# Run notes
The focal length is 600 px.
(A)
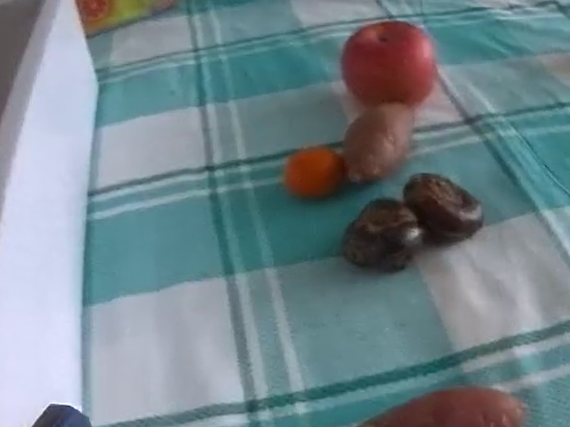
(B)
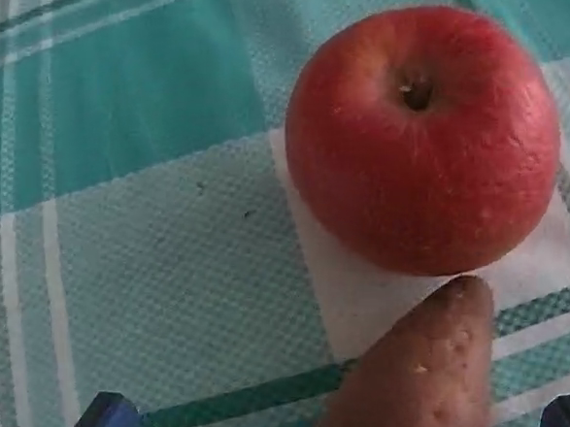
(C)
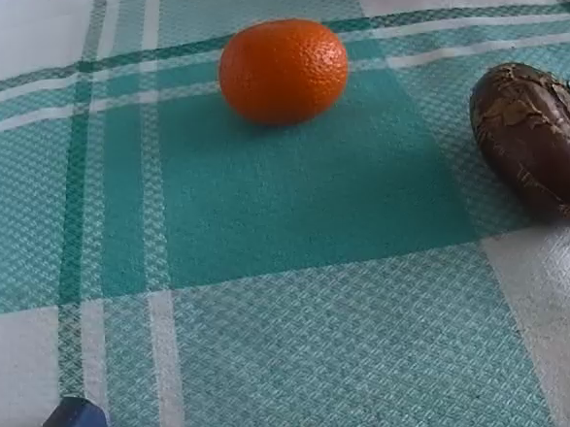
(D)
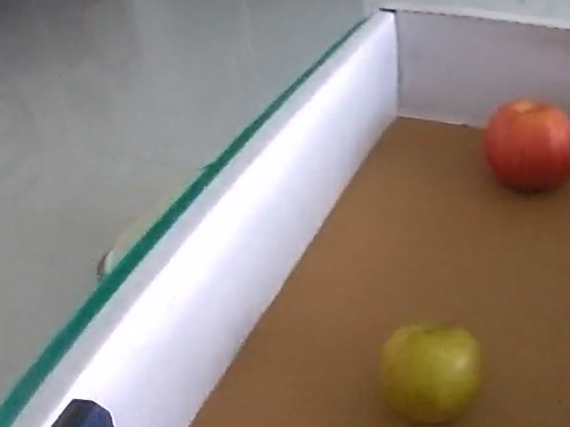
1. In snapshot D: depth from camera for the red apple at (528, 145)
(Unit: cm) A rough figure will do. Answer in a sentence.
The red apple at (528, 145) sits about 38cm away.
